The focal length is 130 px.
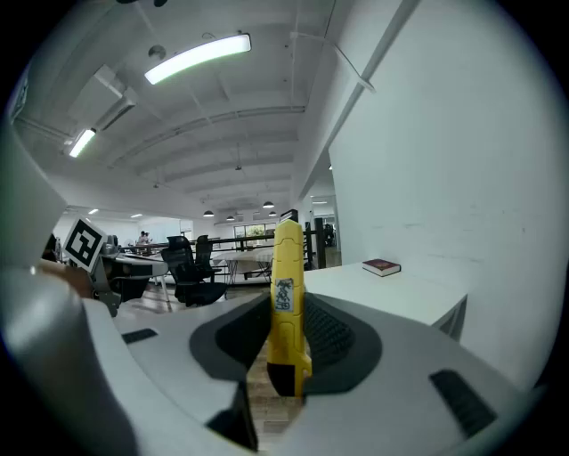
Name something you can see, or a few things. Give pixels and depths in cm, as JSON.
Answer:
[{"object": "knife", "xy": [288, 293], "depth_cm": 10.6}, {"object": "table", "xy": [400, 293], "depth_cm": 46.4}]

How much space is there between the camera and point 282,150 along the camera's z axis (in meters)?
4.30

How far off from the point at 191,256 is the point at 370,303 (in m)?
2.15

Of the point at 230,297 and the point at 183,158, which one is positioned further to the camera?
the point at 183,158

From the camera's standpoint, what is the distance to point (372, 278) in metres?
0.69

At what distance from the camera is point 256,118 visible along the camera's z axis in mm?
2636

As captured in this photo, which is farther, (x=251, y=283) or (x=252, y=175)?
(x=252, y=175)

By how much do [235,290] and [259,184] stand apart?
4799 millimetres

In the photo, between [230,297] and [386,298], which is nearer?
[386,298]

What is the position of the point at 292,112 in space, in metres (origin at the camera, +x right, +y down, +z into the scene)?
(0.154, -2.355, 2.243)

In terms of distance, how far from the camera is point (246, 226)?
6185mm

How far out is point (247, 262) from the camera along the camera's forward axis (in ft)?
8.46

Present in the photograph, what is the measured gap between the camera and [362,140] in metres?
0.91

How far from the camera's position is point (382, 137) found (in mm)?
690

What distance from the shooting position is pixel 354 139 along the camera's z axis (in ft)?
3.32

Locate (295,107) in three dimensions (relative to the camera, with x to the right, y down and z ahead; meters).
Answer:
(0.200, -2.372, 2.109)

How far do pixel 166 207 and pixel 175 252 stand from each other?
18.109 feet

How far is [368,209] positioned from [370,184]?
0.677ft
